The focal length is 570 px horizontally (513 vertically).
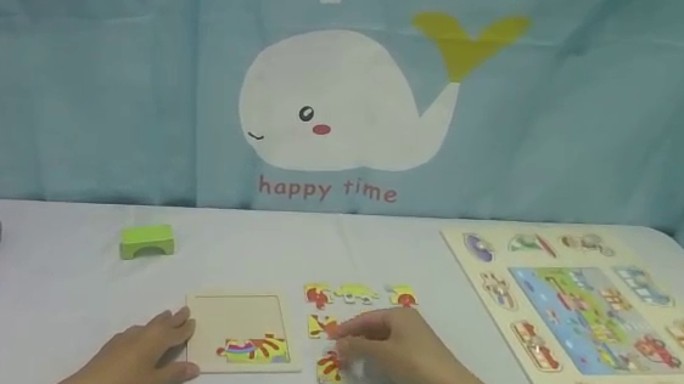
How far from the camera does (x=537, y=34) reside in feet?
2.15

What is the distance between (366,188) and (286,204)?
0.11 metres

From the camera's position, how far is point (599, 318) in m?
0.71

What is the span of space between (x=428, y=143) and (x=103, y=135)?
0.40 metres

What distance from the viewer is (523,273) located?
2.452 ft

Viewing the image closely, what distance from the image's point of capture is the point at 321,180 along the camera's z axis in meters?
0.76

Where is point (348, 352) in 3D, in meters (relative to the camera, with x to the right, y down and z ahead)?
(0.003, 0.162, 0.559)

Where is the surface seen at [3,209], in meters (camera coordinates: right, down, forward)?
(-0.443, 0.032, 0.681)

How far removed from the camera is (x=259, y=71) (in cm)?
63.1

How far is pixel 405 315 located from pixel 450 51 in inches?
12.36

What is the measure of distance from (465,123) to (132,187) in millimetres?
424

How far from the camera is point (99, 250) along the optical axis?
2.123 ft

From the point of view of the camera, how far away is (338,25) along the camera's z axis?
612 millimetres

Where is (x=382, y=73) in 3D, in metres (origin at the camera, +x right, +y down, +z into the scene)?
(0.046, -0.150, 0.661)

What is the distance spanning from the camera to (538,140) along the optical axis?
30.01 inches

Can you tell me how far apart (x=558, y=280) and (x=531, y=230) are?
0.299 feet

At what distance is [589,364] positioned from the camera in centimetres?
65.2
